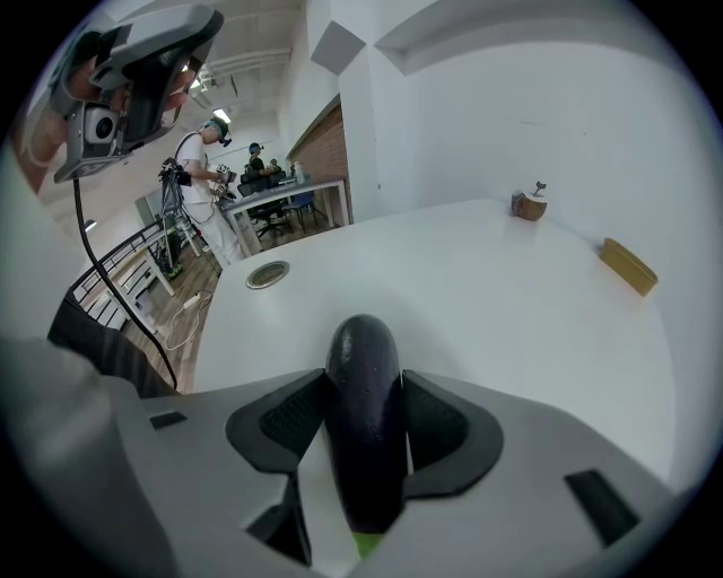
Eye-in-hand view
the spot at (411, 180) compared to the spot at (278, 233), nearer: The spot at (411, 180).
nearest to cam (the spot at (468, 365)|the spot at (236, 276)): The spot at (468, 365).
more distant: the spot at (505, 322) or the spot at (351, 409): The spot at (505, 322).
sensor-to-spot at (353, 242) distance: 11.8 in.
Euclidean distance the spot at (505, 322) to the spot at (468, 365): 2.8 in.
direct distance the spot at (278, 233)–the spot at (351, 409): 149.9 in.
